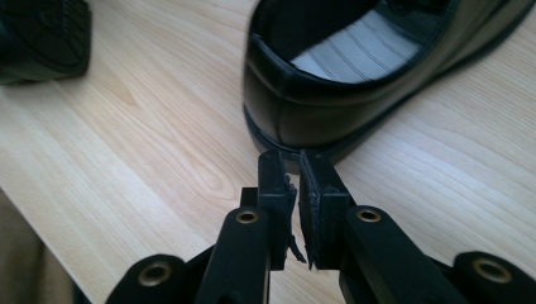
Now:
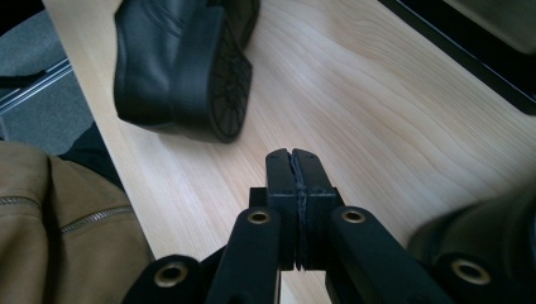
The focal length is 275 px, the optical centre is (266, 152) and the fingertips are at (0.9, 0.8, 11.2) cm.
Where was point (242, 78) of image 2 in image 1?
[68, 9]
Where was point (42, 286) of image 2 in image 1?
out of view
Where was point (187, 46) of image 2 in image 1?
out of view
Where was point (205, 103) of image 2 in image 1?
[2, 21]
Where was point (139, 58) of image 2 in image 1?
out of view
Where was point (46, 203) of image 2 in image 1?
out of view
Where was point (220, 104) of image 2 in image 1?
[29, 26]
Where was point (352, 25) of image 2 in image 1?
out of view
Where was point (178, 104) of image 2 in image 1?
out of view
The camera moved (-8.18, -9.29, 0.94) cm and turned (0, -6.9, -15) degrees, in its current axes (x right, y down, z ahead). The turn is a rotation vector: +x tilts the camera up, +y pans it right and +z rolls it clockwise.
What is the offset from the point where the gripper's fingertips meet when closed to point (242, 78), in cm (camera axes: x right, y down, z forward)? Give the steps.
In image 1: (68, 9)
Lens distortion: small
With the camera's turn undone = (68, 9) rotated by (0, 6.9, 15) degrees = (154, -21)
Parallax in y = -21 - 78 = -99 px
Pixels from centre = -21 - 152 = -173 px
Depth = (focal length * move down - pixels from centre * move ahead) / parallax = (275 * (-9.29) - (-173) * 0.94) / (-99) = (-2554.75 - (-162.62)) / (-99) = -2392.13 / (-99) = 24.2 cm
Right of the camera = (x - centre x) * depth / focal length = (242 - 266) * 24.2 / 275 = -2.1 cm
Down from the camera = (y - centre y) * depth / focal length = (78 - 152) * 24.2 / 275 = -6.5 cm
From the fingertips = (right, down, depth) - fingertips = (-2.1, -6.5, 24.2) - (0.9, 0.8, 11.2) = (-3.0, -7.3, 13.0) cm
If I closed now, would that point be between the fingertips? no
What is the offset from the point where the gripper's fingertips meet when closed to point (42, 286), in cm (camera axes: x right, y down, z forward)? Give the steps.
In image 1: out of view, so can't triangulate
Depth: about 19.4 cm
Right of the camera: about -16.0 cm
Down from the camera: about 9.5 cm
From the fingertips = (right, down, depth) - fingertips = (-16.0, 9.5, 19.4) - (0.9, 0.8, 11.2) = (-16.9, 8.7, 8.2) cm
If I closed now, would that point be between the fingertips? no
